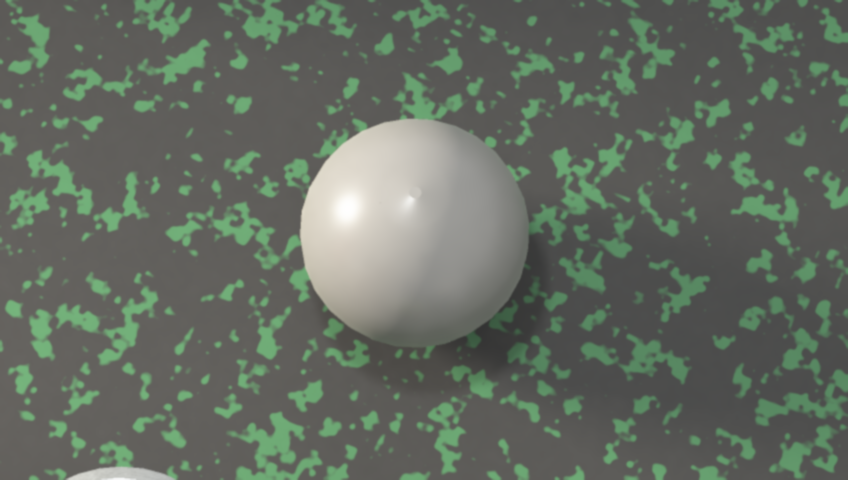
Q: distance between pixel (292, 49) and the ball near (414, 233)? 12.3 cm
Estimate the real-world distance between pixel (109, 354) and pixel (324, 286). 8.5 cm
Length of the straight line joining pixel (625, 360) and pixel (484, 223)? 8.4 cm
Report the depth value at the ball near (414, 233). 61.8 cm
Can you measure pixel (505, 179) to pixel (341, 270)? 5.8 cm
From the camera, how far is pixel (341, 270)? 62.7 cm
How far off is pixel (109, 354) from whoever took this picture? 67.7 cm
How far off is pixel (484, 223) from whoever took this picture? 62.5 cm
